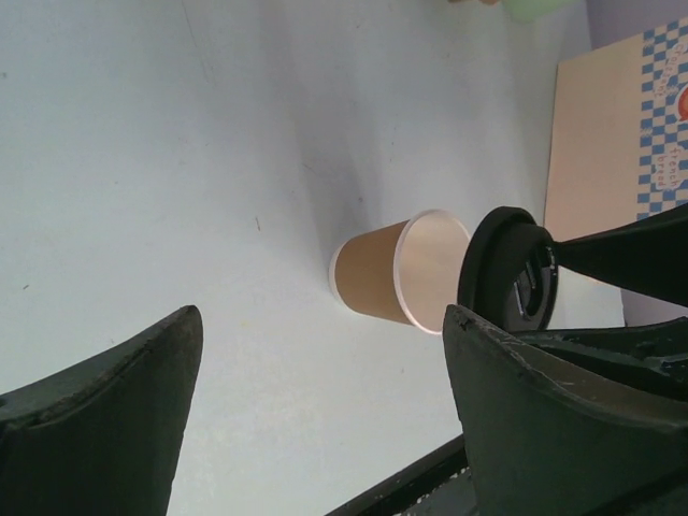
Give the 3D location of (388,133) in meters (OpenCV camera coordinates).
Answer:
(0.041, -0.116, 0.436)

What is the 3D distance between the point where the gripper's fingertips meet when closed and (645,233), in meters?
0.18

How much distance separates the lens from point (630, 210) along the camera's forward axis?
21.28 inches

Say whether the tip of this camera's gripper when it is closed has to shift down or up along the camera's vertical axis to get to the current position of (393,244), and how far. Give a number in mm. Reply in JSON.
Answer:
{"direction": "up", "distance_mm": 27}

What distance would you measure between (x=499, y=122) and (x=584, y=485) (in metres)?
0.54

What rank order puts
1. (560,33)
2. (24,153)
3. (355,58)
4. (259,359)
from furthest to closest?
(560,33) > (355,58) > (259,359) > (24,153)

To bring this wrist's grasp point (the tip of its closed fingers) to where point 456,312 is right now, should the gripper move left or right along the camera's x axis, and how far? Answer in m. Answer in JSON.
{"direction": "right", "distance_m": 0.041}

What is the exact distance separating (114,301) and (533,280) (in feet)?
0.82

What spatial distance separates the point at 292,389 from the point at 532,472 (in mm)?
285

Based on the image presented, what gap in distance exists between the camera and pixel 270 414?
0.34 metres

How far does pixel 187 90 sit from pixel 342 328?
21.7cm

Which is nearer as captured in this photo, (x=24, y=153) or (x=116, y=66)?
(x=24, y=153)

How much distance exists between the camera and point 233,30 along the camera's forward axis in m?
0.34

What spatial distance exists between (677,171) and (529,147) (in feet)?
0.52

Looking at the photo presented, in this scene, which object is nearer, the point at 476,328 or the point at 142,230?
the point at 476,328

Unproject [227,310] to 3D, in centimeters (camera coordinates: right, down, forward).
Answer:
(-8.3, 3.7, 32.4)

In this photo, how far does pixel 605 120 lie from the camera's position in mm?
587

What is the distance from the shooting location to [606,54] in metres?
0.61

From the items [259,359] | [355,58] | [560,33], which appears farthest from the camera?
[560,33]

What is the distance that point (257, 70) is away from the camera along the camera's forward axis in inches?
13.77

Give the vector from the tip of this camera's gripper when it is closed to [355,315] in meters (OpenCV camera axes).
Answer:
(0.016, 0.031, 0.249)

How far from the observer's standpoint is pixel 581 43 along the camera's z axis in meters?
0.71

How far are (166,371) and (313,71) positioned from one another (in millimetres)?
326

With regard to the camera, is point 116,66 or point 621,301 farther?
point 621,301

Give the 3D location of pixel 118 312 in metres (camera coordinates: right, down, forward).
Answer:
(-0.139, 0.033, 0.279)

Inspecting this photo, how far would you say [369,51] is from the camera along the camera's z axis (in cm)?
42.5

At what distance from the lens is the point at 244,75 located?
0.34m
